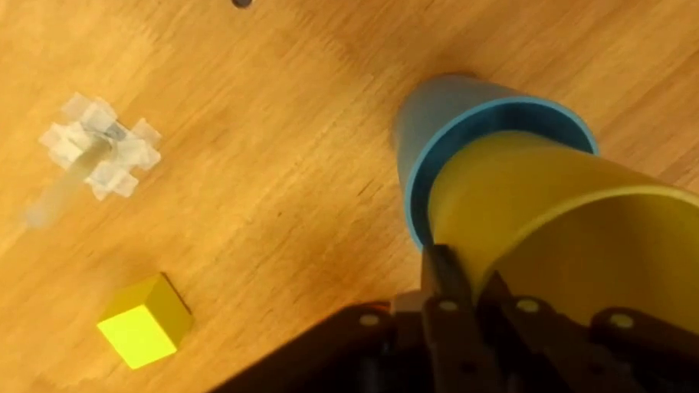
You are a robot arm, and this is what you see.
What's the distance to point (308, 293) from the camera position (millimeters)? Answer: 325
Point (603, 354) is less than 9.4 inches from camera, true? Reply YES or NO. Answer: YES.
